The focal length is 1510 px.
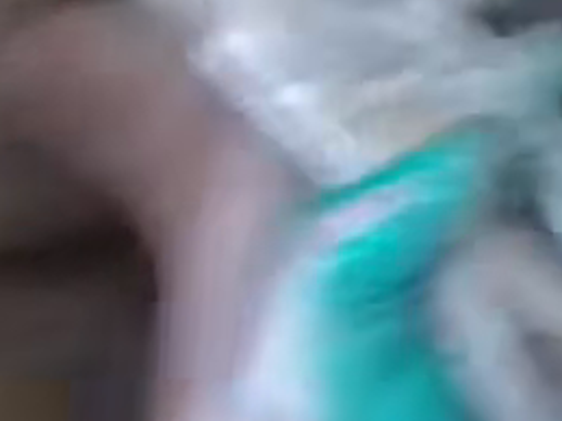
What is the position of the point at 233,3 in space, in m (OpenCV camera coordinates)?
(-0.013, -0.056, 0.415)

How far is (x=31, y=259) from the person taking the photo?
109.5 cm

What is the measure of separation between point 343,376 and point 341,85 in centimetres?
8.1

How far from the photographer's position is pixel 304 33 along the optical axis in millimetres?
415

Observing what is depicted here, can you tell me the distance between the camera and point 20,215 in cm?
107.1

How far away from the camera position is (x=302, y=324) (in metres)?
0.400

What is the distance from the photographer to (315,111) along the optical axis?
1.399 ft

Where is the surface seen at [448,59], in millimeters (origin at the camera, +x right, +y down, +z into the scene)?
(43, -39, 387)

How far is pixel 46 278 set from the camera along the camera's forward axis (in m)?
1.108

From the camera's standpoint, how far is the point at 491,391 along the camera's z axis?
0.407 metres

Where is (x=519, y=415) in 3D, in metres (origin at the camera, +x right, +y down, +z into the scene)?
(0.065, 0.056, 0.407)

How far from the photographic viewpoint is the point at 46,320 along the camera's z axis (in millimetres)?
1116

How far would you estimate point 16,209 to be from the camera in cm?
106.5
